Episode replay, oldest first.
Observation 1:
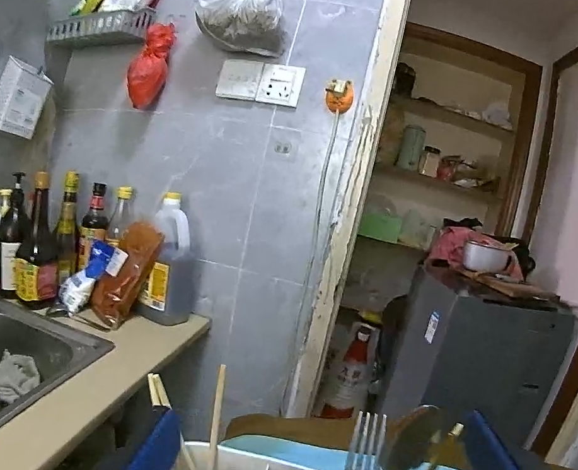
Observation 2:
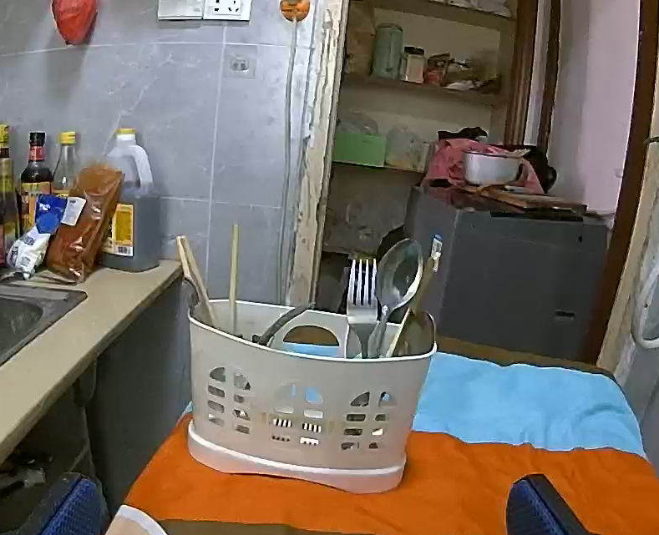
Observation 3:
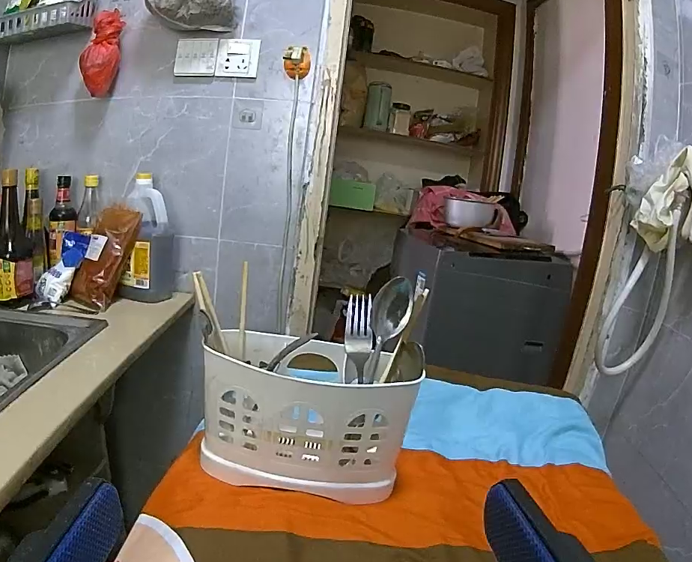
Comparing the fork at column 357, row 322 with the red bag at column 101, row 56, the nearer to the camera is the fork.
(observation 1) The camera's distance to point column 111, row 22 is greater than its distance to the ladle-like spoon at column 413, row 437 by four hundred fifty-nine millimetres.
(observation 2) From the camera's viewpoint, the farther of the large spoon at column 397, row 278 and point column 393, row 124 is point column 393, row 124.
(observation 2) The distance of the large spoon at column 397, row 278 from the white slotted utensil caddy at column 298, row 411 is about one hundred twenty-seven millimetres.
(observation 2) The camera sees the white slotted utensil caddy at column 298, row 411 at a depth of three hundred sixty-three millimetres.
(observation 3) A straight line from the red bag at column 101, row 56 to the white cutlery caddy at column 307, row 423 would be eight hundred twenty-two millimetres long.
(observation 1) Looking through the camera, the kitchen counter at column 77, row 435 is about three hundred fifty-seven millimetres away.
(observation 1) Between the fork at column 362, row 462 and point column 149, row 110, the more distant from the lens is point column 149, row 110.
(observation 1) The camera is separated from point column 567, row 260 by one thousand two hundred twenty-one millimetres.
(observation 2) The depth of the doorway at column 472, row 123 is two thousand one hundred fifty-nine millimetres.
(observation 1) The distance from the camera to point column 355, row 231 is seven hundred eighty-six millimetres.
